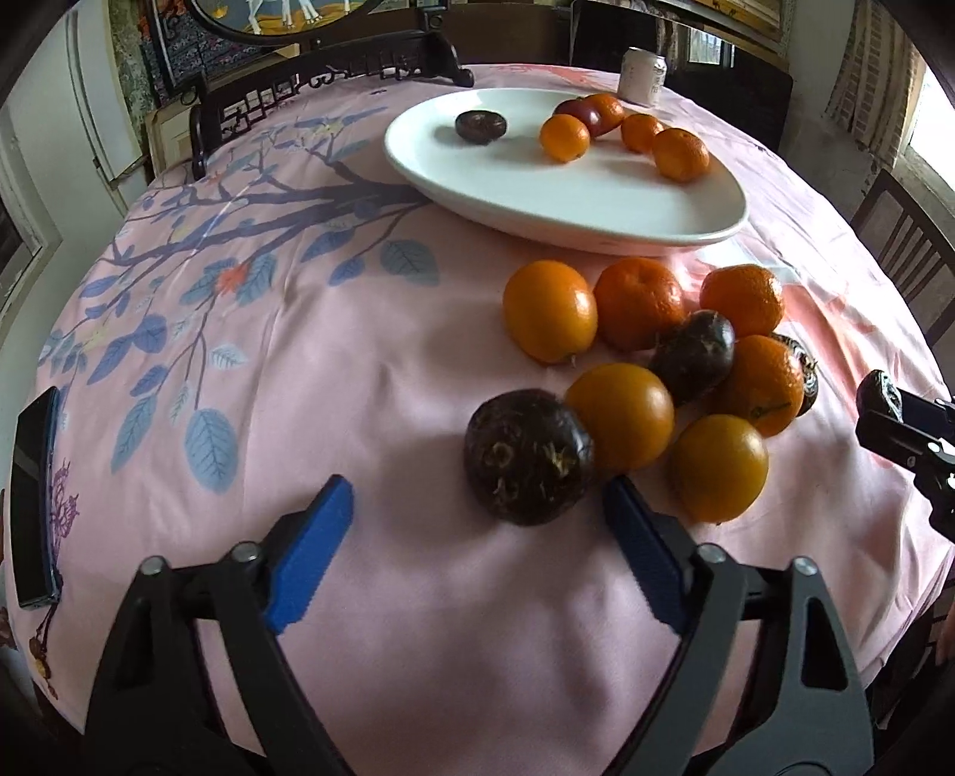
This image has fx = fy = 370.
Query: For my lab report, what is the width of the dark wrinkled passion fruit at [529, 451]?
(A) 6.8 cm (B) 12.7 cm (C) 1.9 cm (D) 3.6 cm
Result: D
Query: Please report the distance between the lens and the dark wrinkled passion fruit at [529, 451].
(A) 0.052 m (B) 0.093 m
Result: B
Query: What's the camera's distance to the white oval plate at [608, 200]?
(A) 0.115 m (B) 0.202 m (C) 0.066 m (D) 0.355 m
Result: B
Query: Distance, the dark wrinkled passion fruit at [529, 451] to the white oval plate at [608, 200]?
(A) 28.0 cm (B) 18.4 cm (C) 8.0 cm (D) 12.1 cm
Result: B
